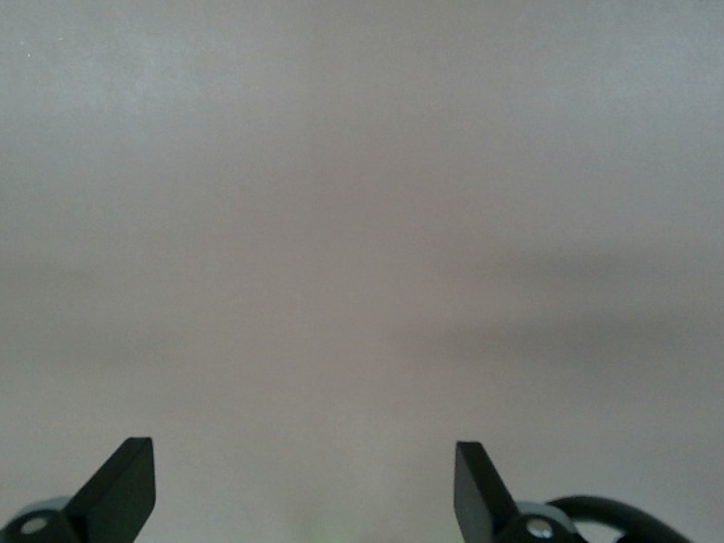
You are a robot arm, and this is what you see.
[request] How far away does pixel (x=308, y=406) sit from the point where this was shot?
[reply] Roughly 614 millimeters.
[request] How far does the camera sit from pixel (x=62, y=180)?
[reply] Roughly 544 millimeters.
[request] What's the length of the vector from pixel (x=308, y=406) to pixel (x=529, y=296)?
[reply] Roughly 287 millimeters.
